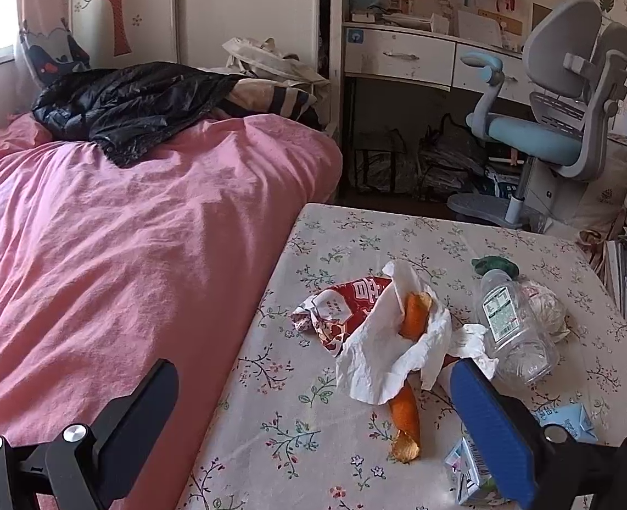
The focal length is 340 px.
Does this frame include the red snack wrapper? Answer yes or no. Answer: yes
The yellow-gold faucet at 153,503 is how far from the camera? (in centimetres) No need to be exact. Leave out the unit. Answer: yellow-gold faucet not found
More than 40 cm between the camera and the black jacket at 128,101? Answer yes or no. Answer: yes
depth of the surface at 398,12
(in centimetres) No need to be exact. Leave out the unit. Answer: 123
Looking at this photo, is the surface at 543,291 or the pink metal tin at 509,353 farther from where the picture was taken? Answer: not visible
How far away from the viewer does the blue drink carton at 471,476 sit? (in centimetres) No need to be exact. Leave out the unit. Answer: 18
